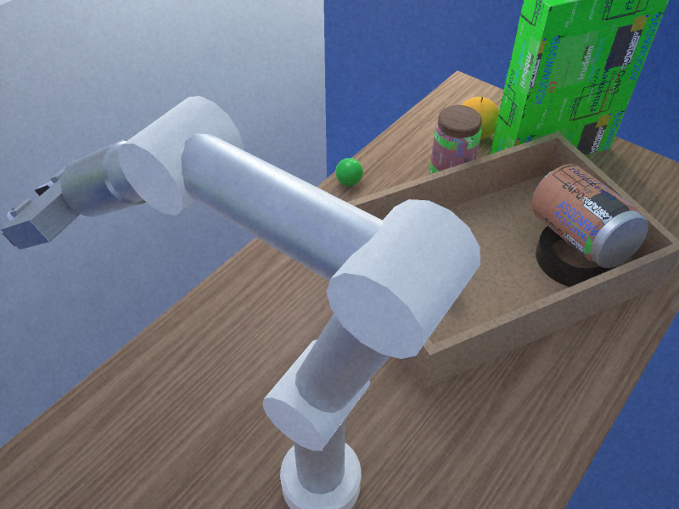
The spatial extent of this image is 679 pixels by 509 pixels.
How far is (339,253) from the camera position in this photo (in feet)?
1.284

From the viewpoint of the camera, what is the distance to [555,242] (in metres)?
0.951

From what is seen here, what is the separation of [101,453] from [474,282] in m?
0.510

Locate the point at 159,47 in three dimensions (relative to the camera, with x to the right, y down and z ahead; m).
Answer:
(-0.294, -0.340, 1.086)

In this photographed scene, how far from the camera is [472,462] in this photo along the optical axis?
2.410 feet

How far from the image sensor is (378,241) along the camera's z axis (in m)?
0.375

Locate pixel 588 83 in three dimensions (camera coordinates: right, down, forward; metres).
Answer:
(0.360, -0.247, 0.959)

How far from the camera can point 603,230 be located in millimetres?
817

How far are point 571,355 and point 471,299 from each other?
14.2 centimetres

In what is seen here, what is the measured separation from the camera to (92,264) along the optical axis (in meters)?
1.201

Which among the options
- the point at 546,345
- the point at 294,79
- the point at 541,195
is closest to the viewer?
the point at 546,345

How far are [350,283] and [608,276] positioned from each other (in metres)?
0.554

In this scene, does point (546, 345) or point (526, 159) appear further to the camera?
point (526, 159)

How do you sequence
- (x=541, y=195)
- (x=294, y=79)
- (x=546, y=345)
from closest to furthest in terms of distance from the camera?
(x=546, y=345), (x=541, y=195), (x=294, y=79)

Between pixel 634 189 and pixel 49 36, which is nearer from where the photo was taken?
pixel 49 36

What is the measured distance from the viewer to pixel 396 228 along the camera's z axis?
0.379 metres

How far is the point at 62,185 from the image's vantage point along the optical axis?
1.924ft

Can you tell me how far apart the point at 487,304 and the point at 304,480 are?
0.353 metres

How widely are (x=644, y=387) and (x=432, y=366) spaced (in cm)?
108.1

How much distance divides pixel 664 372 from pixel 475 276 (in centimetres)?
99.3

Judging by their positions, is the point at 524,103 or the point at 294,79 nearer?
the point at 524,103

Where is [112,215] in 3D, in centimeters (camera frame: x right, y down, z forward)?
(-40.5, -6.9, 118.4)

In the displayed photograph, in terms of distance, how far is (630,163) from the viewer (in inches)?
42.11
